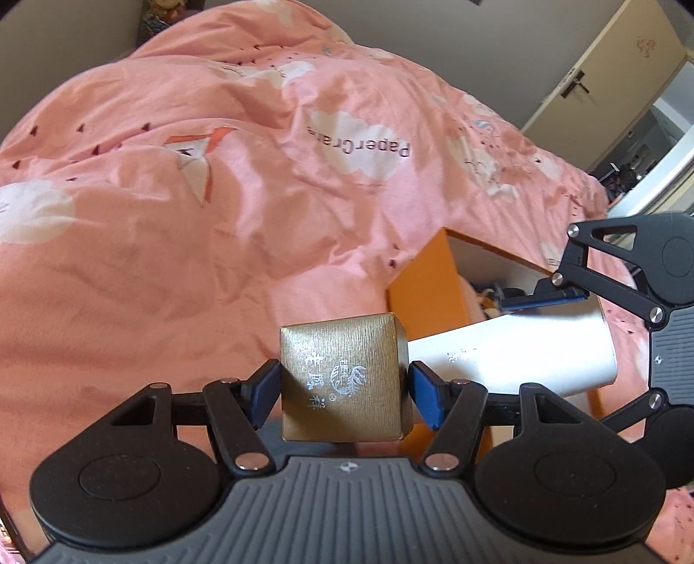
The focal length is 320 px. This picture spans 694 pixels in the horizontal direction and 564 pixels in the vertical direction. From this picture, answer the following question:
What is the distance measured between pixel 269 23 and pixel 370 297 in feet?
2.385

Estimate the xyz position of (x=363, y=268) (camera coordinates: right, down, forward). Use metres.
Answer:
(0.018, -0.026, 0.370)

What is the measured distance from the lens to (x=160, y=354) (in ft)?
0.664

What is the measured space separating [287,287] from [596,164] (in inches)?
108.20

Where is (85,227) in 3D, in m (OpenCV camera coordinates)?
(-0.186, -0.045, 0.171)

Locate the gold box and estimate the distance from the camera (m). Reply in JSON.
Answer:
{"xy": [343, 378], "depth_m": 0.134}

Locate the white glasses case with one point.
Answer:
(512,358)

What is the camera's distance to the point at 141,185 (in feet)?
0.792

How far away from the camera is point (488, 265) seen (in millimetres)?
362

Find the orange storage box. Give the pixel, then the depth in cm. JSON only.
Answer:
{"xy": [427, 300], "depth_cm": 30.6}

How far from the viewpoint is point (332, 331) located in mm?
142

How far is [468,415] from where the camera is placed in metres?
0.078

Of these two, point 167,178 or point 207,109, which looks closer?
point 167,178

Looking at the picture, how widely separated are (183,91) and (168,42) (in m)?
0.278

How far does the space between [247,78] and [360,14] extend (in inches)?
61.07

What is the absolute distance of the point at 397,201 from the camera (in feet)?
1.592

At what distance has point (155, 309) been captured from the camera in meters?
0.222

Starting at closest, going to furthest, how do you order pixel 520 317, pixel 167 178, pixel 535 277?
pixel 520 317 → pixel 167 178 → pixel 535 277

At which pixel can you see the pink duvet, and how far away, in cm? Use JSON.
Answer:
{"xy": [174, 243], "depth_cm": 25.2}

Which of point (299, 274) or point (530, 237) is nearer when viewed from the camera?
point (299, 274)

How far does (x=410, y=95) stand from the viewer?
0.546 meters
